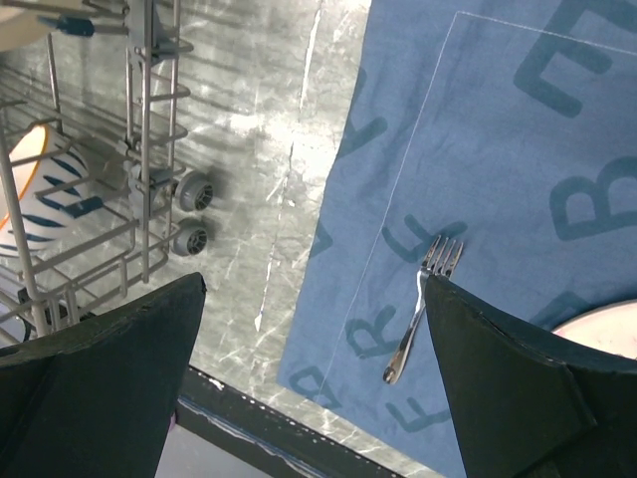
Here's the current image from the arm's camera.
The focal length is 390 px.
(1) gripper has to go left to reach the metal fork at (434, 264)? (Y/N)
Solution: N
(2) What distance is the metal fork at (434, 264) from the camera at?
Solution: 0.289 m
